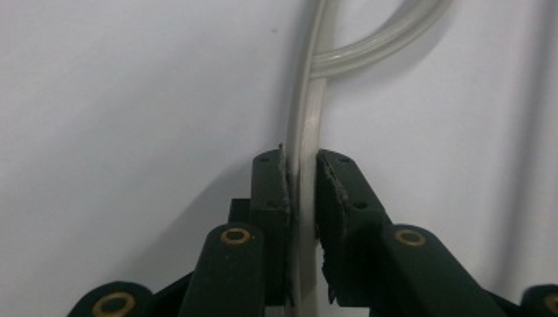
the surface at (73,147) depth from viewpoint	12.0 cm
d(the surface at (294,181), the surface at (53,107))	9.2 cm
the surface at (401,102) camera range	13.3 cm
Euclidean distance the surface at (0,23) to the surface at (73,147)	6.2 cm
